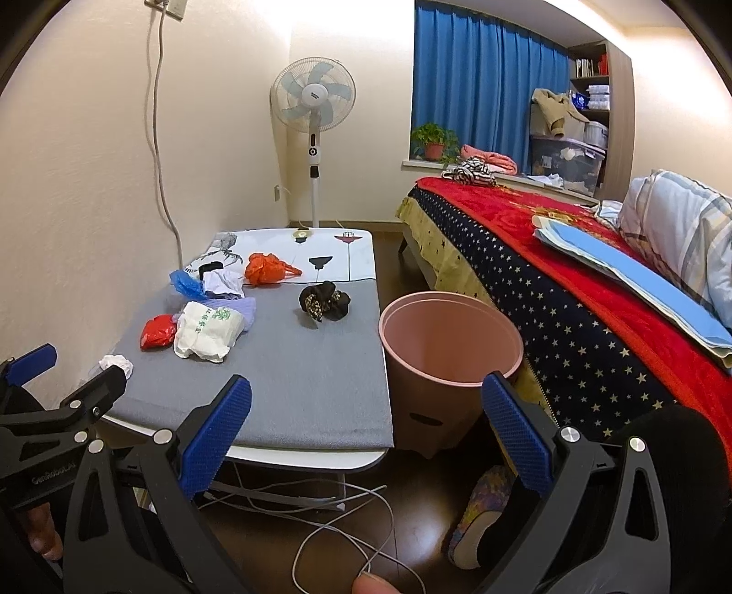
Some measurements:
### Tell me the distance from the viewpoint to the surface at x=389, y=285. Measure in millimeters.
1296

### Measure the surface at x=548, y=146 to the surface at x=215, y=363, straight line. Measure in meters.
2.75

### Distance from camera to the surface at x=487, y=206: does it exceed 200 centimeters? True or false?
false

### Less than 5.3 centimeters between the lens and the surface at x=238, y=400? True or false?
false

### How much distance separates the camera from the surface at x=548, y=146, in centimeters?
181

